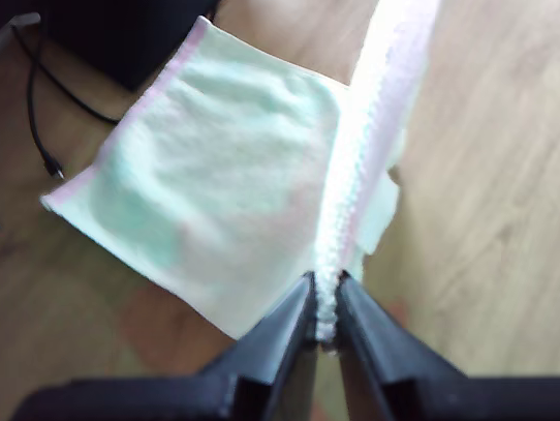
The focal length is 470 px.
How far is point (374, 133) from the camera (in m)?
0.146
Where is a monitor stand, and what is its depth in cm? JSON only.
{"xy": [128, 3], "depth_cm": 47.4}
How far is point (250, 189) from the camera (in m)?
0.398
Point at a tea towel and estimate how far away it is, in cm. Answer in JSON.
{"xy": [221, 180], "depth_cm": 40.4}
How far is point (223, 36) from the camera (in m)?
0.457
